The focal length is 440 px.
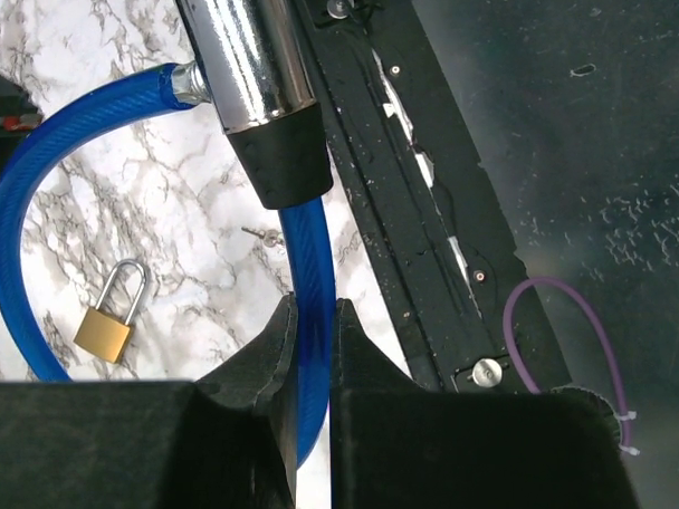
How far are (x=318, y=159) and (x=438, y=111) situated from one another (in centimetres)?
40.9

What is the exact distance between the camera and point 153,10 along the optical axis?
0.52m

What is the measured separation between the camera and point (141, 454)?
35 millimetres

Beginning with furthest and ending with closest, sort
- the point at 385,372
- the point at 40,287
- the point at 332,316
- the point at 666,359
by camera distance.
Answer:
the point at 40,287 > the point at 666,359 > the point at 332,316 > the point at 385,372

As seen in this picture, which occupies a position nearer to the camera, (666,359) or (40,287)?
(666,359)

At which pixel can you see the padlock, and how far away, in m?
[107, 317], 0.489 m

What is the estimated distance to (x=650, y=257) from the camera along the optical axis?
444 millimetres

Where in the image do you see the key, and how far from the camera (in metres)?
[263, 236], 0.488 metres

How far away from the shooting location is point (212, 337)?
19.25 inches

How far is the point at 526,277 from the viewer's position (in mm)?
455

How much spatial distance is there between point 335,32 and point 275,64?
17.81 inches

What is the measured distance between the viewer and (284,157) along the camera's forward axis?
0.10m

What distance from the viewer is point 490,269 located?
1.506 ft

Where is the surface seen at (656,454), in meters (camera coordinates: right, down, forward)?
(0.313, 0.198, 0.427)

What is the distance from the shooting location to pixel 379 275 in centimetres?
47.8

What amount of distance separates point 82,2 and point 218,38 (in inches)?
23.12

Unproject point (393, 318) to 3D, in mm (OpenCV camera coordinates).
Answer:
(59, 70, 475)

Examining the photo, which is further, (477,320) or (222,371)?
(477,320)

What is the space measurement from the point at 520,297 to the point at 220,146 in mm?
369

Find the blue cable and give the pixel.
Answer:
(46, 149)
